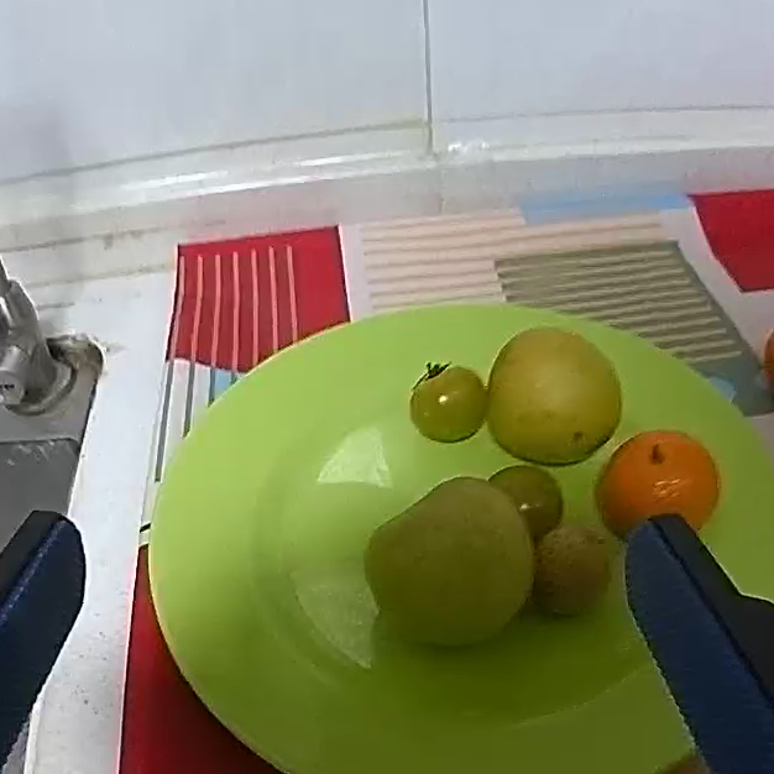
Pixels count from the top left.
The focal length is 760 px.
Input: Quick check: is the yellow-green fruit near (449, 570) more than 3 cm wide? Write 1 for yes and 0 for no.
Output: 1
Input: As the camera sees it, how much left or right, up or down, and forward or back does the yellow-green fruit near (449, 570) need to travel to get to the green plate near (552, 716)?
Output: 3.0 cm right, 4.4 cm down and 1.0 cm back.
